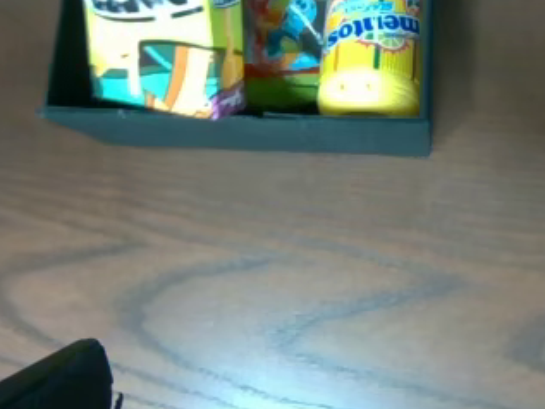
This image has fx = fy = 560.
The surface at (x=95, y=81) has a depth from the camera of 30.7 cm.
Of the pair the surface at (x=67, y=50) and the surface at (x=69, y=342), the one farther out is the surface at (x=69, y=342).
From the look of it, the surface at (x=260, y=401) is 33.5 cm from the camera.
The distance separating the surface at (x=260, y=401) and the surface at (x=492, y=361) is roughly 13.6 cm.
The range from the camera to the surface at (x=492, y=361) is 30.3 cm.
In camera coordinates, the surface at (x=305, y=342) has a depth of 33.3 cm.
The distance from the camera to the surface at (x=305, y=21) is 33.1 cm.
As the crow flies, the surface at (x=69, y=342) to the surface at (x=67, y=50) is 17.6 cm.
